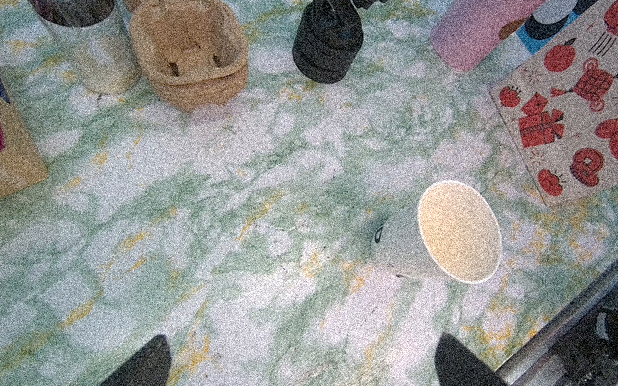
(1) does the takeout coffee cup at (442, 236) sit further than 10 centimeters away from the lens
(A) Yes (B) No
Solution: (A) Yes
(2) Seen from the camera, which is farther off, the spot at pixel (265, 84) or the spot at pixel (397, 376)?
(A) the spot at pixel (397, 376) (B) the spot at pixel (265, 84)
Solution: (B) the spot at pixel (265, 84)
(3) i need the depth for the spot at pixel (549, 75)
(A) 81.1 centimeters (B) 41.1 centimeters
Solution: (B) 41.1 centimeters
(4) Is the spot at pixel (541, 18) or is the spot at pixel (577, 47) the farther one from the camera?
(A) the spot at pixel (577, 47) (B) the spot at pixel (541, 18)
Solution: (B) the spot at pixel (541, 18)
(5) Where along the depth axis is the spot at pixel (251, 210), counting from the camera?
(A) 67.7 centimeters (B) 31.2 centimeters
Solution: (B) 31.2 centimeters
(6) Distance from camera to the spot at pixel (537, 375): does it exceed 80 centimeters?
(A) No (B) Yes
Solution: (A) No
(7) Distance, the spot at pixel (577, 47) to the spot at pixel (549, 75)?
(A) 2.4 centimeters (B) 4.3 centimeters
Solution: (B) 4.3 centimeters
